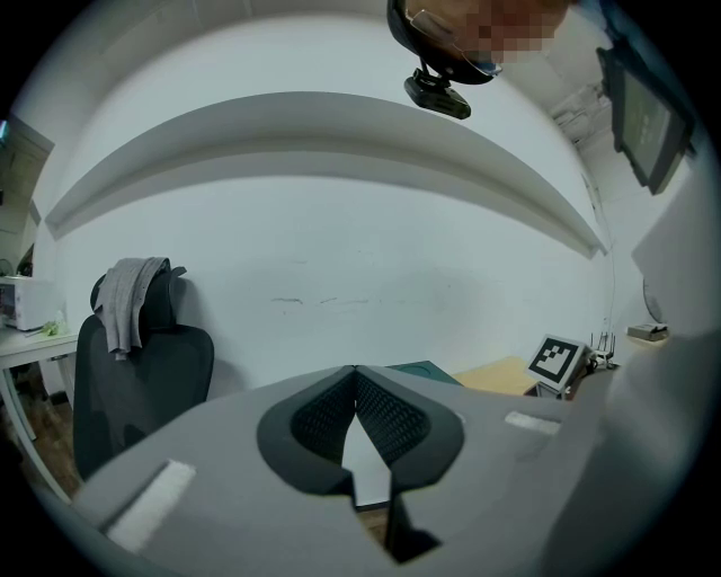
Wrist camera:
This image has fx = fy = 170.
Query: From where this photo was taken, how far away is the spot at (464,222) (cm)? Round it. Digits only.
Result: 51
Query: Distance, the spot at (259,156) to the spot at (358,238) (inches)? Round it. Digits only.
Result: 16
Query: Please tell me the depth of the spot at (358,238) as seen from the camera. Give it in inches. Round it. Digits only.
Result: 18
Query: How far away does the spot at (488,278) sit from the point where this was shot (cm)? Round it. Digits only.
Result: 52
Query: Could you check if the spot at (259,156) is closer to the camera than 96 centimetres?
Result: yes
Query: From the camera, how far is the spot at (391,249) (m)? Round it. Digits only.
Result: 0.46
